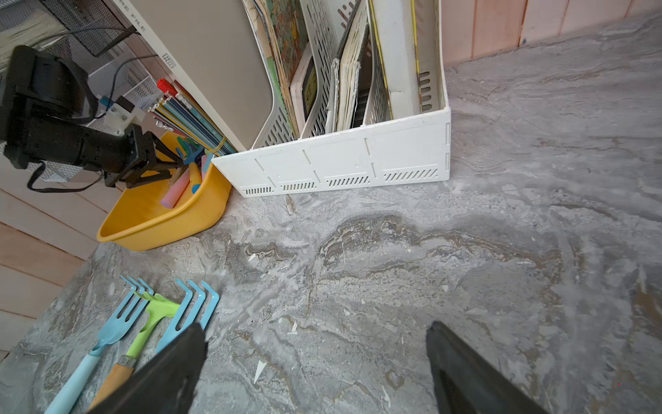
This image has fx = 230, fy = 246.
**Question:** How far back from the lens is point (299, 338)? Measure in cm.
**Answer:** around 24.5 cm

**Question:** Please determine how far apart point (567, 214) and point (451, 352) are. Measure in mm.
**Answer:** around 230 mm

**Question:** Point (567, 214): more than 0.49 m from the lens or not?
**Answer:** no

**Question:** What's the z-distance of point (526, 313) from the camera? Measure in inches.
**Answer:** around 7.3 in

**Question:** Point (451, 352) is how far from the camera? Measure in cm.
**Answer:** around 7.8 cm

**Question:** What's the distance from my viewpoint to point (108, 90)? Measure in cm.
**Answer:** around 61.4 cm

